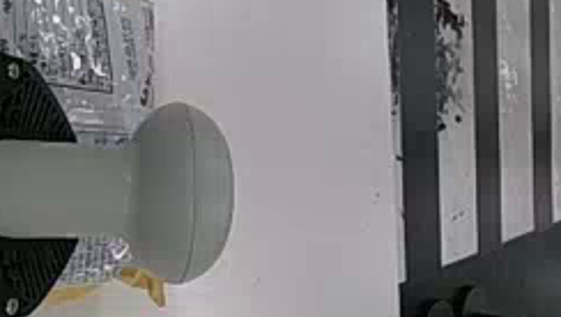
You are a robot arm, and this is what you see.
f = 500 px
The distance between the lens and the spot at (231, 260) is 372 mm.
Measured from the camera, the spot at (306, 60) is 448 mm away.
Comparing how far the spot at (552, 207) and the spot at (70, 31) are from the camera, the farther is the spot at (552, 207).
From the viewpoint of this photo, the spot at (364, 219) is 508 mm away.
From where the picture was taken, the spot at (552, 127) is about 3598 mm away.
